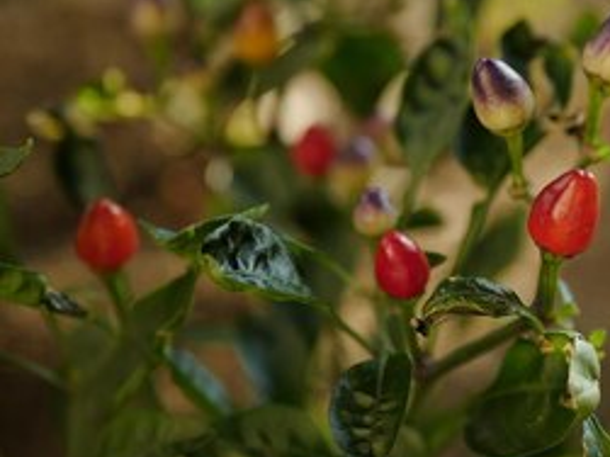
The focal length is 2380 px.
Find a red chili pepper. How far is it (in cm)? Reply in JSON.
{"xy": [565, 215], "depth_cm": 50.5}
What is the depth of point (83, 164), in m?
0.618
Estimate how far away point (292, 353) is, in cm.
61.9
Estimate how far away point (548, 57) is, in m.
0.573
